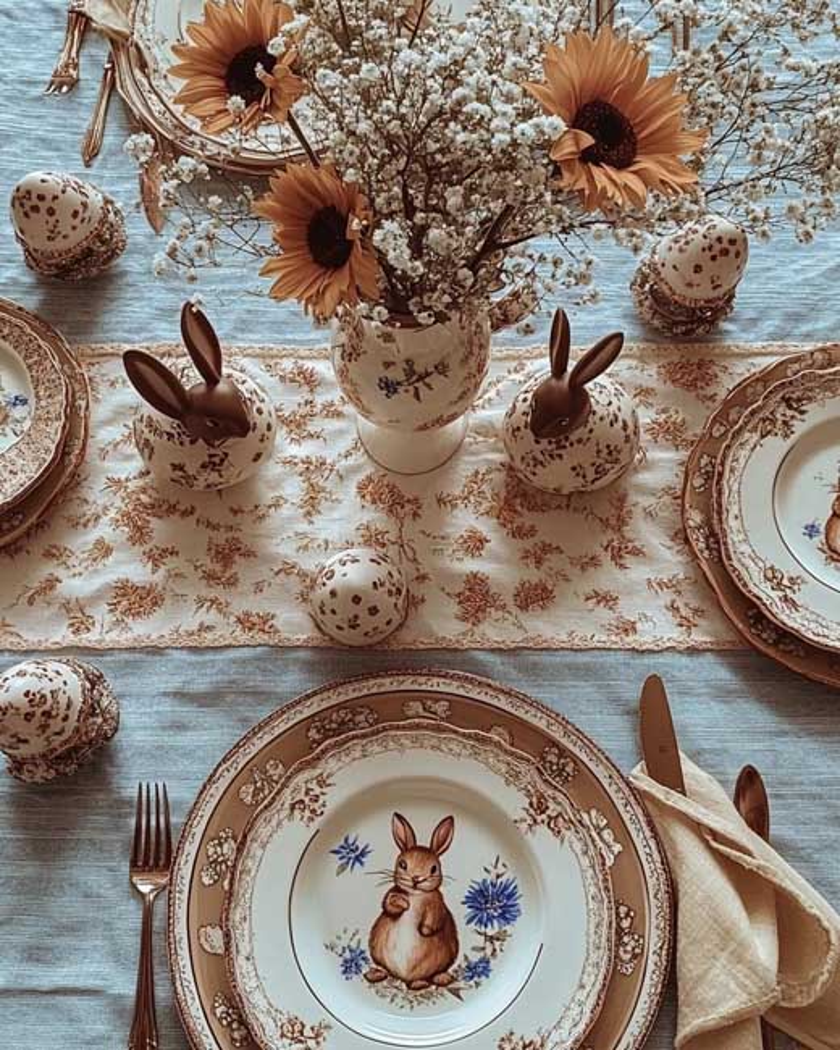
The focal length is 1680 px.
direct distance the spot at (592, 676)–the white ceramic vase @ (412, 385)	0.239 meters
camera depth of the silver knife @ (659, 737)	1.118 meters
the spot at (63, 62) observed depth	1.389 meters
